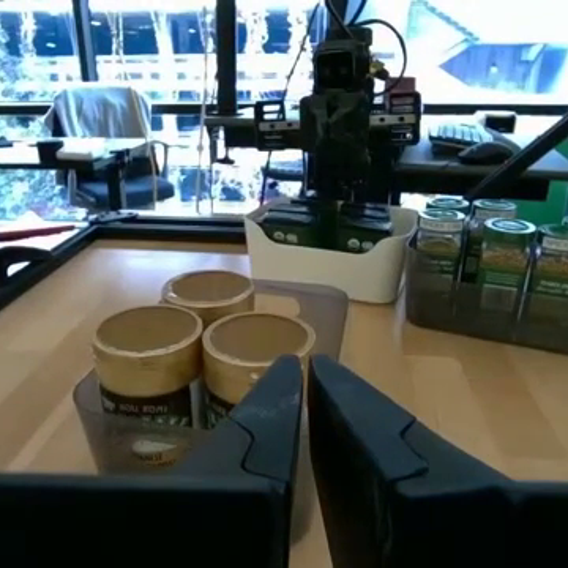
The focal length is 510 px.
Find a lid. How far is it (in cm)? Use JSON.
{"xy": [439, 220], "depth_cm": 49.4}
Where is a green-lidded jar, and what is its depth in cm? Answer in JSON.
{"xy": [510, 234], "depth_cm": 46.0}
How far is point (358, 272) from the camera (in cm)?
56.9
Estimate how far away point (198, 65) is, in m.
2.70
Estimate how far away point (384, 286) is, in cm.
56.4
